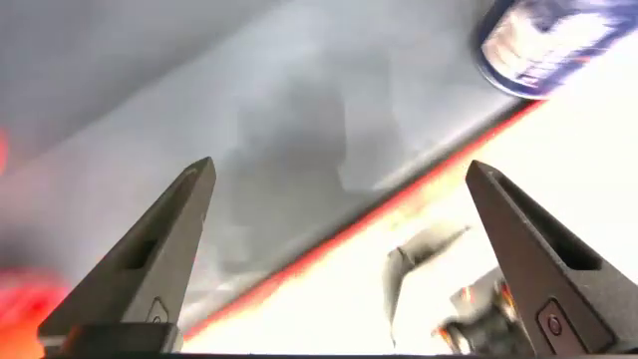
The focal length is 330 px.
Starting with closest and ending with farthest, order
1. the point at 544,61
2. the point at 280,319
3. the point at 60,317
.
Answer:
the point at 60,317, the point at 544,61, the point at 280,319

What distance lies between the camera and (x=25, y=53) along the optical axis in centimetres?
23.2

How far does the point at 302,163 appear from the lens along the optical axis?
7.87 inches

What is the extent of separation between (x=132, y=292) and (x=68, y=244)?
0.576ft

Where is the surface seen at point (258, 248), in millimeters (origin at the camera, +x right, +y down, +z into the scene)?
(-35, 36, 190)

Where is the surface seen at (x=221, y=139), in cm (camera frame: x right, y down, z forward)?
(-6.2, -3.0, 20.7)

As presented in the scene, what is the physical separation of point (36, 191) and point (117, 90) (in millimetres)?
83

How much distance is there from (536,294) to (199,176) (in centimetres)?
10.5

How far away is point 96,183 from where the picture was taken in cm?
20.8

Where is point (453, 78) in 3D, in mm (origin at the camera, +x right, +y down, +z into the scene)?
(84, -67, 203)

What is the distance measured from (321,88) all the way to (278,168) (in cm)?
5.8

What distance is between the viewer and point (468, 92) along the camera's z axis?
20.0cm

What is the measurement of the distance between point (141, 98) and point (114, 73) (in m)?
0.029

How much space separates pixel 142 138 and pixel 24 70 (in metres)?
0.108

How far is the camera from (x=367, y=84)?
207 millimetres

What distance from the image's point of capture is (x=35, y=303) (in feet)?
0.568

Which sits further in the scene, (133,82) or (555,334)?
(133,82)

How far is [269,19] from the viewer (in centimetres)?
22.2

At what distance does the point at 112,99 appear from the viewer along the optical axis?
0.219m

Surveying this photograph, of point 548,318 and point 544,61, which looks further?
point 544,61

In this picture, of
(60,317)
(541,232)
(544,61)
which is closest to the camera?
(60,317)

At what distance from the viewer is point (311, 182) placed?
7.75 inches

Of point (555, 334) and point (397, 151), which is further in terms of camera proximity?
point (397, 151)
